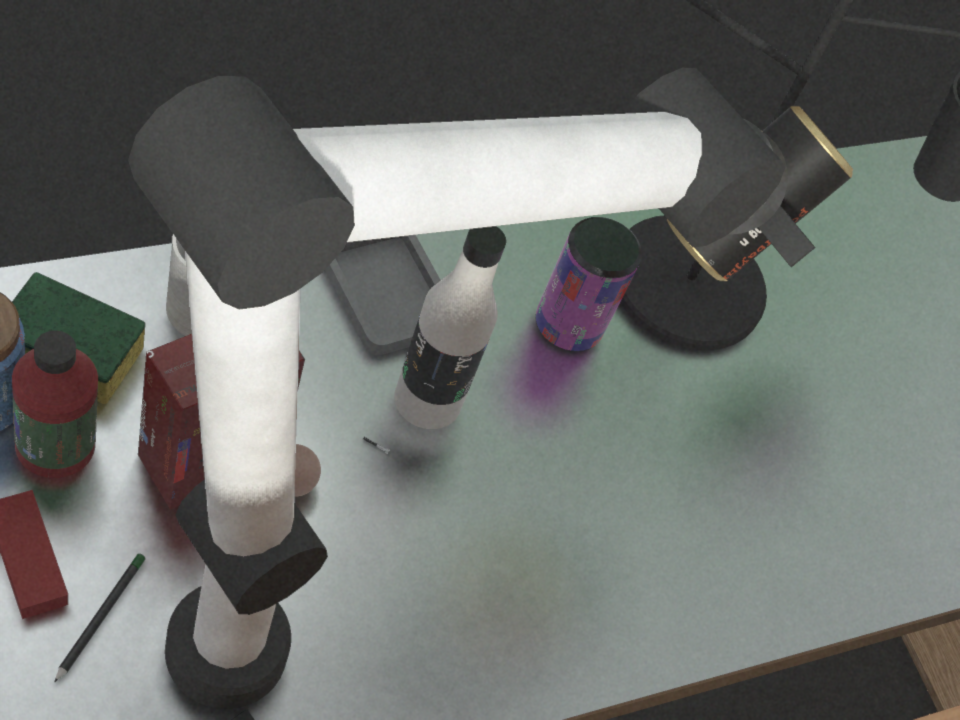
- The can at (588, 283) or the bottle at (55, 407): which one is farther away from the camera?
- the can
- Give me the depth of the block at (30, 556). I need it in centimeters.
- approximately 117 centimetres
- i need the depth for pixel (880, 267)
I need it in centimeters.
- approximately 156 centimetres
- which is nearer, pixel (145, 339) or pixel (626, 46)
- pixel (145, 339)
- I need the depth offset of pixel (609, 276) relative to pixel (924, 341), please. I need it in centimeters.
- approximately -20 centimetres
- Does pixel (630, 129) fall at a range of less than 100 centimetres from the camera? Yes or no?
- yes
